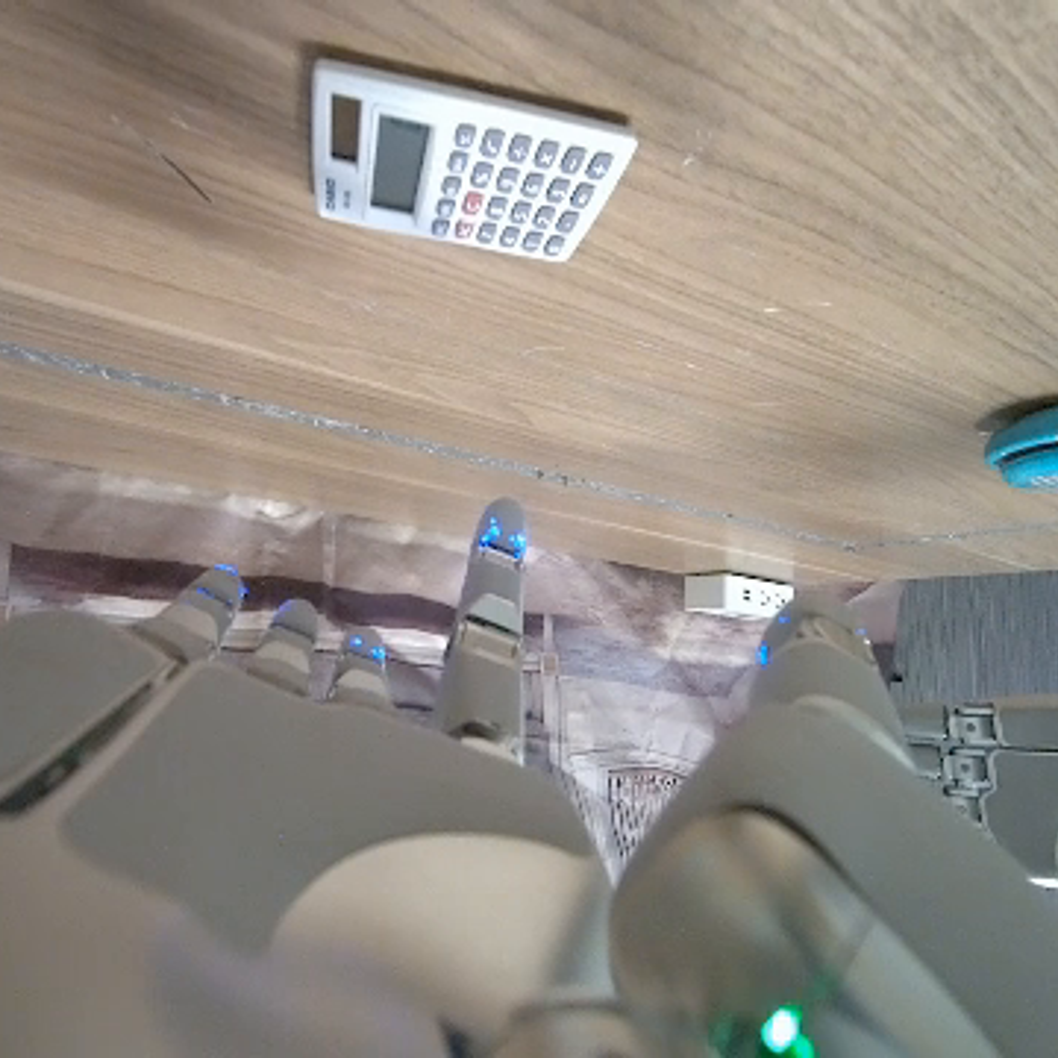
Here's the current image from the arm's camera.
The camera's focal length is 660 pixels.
How long is the calculator at pixel (462, 166) in reality? Reply in plain English. -> From one end to the other, the calculator at pixel (462, 166) is roughly 0.084 m.
